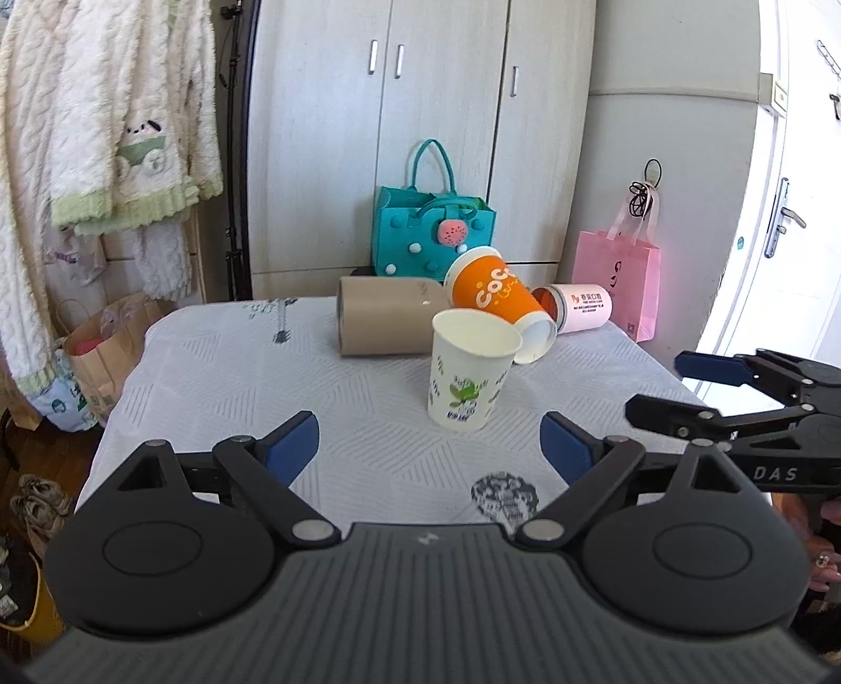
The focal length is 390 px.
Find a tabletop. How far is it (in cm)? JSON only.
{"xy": [221, 390], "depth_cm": 30.6}
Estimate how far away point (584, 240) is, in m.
1.098
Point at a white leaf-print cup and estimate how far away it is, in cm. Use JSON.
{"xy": [469, 370], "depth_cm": 26.9}
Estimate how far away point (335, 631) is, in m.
0.038
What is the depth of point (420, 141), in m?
0.993
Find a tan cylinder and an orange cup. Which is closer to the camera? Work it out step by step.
Tan cylinder: at (390, 322), depth ≈ 35.4 cm
Orange cup: at (500, 303), depth ≈ 40.5 cm
Compare the depths: 35.4 < 40.5
Closer: tan cylinder
